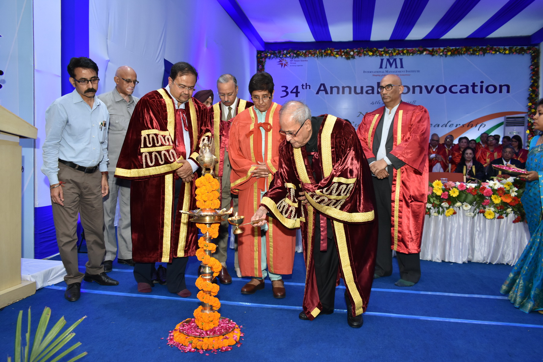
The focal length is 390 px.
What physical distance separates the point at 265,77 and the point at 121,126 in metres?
1.76

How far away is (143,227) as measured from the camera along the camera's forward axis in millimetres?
3270

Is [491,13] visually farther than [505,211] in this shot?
Yes

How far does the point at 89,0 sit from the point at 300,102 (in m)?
3.31

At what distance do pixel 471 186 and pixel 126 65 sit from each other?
469 centimetres

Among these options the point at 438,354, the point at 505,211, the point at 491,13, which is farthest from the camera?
the point at 491,13

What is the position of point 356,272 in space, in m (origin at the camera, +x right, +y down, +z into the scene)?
(0.60, 0.64, 2.74)

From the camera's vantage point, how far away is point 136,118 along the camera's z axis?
3186mm

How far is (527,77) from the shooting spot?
1067 centimetres

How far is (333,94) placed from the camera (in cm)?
1152

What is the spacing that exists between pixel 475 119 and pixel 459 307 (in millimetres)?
9233

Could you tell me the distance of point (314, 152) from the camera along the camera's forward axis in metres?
2.70

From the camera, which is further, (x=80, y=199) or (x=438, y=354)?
(x=80, y=199)

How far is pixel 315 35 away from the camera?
11094mm

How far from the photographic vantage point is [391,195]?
156 inches

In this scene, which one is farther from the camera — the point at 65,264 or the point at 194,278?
the point at 194,278

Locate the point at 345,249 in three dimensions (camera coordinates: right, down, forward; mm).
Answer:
(517, 481, 2727)

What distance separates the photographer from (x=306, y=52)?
11609 mm

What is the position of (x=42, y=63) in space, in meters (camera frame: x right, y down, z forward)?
(-2.42, -1.25, 4.12)

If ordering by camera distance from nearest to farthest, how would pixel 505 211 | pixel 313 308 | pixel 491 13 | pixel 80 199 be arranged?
pixel 313 308 < pixel 80 199 < pixel 505 211 < pixel 491 13

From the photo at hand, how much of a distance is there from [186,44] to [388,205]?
16.0 ft

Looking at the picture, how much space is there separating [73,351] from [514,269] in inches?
136

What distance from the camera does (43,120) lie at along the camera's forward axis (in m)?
4.16
